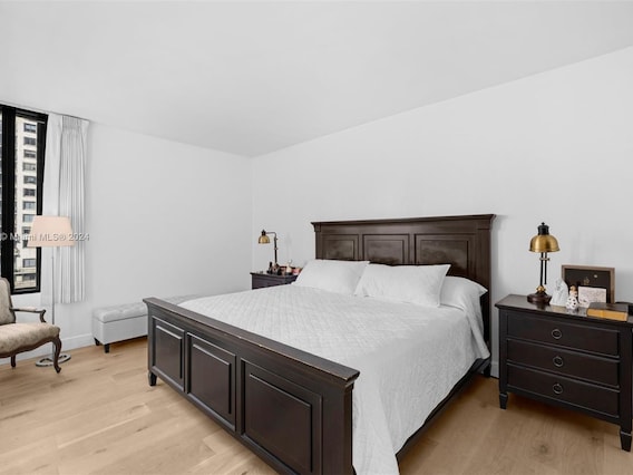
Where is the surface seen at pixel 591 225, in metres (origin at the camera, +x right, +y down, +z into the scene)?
(2.11, -0.09, 2.64)

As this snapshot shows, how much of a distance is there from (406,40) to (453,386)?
240cm

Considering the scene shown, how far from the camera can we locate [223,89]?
301 centimetres

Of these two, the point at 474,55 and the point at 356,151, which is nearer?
the point at 474,55

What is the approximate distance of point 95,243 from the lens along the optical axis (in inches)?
152

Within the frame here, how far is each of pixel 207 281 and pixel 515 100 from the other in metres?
4.36

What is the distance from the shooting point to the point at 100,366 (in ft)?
10.5

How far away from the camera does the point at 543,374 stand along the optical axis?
92.4 inches

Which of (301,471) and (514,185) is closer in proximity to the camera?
(301,471)

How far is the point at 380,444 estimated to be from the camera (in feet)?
4.78

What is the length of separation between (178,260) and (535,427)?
426 cm

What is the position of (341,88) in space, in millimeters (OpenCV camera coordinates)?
(224, -1356, 3037)

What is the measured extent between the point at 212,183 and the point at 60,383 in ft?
10.2

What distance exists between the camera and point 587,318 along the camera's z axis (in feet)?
7.13

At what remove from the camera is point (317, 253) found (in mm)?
4426

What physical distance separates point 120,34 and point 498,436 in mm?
3591

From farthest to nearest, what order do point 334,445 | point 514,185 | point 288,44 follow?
point 514,185, point 288,44, point 334,445

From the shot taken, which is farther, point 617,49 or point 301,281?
point 301,281

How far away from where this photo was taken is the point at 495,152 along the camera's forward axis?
3082mm

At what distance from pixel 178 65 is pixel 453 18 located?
1.98 metres

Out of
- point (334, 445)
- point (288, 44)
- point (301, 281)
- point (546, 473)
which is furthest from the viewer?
point (301, 281)

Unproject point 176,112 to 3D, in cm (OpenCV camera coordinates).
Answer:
(-151, -135, 351)

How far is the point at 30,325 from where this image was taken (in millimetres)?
2921
